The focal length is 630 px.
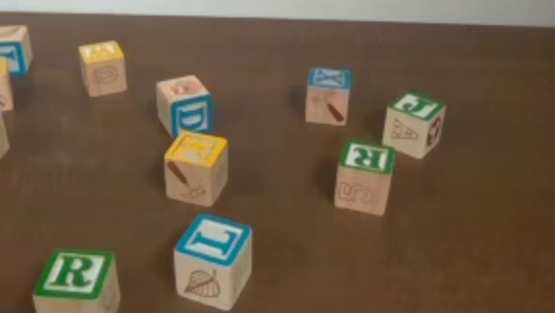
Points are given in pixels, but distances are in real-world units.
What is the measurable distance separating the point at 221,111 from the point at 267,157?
0.230 feet

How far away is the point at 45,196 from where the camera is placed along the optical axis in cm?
39.4

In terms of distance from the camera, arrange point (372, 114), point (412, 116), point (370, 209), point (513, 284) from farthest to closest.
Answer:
point (372, 114)
point (412, 116)
point (370, 209)
point (513, 284)

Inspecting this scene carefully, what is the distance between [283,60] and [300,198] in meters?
0.198

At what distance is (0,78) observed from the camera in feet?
1.512

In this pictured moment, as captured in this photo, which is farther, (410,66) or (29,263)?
(410,66)

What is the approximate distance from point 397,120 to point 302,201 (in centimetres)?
9.6

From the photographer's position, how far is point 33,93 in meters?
0.499

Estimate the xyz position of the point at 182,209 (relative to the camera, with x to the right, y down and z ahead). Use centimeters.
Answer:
(-5.8, 3.2, 38.9)

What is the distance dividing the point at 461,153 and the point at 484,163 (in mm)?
17

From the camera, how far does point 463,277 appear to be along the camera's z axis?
0.354 m

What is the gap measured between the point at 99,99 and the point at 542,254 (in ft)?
1.094

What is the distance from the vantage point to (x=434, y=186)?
0.421m

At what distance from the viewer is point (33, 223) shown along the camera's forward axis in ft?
1.225

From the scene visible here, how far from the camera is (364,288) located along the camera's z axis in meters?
0.343

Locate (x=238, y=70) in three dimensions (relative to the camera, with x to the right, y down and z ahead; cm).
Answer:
(-3.4, -7.6, 54.5)

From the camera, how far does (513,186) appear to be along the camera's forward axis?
0.425 metres

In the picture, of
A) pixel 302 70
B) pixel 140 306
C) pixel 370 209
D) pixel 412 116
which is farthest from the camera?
pixel 302 70

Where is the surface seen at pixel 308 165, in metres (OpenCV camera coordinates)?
(0.021, 0.005, 0.433)

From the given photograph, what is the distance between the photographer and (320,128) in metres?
0.474

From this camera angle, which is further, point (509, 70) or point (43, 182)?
point (509, 70)

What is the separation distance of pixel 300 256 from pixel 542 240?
0.144m

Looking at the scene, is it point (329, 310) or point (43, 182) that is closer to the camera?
point (329, 310)
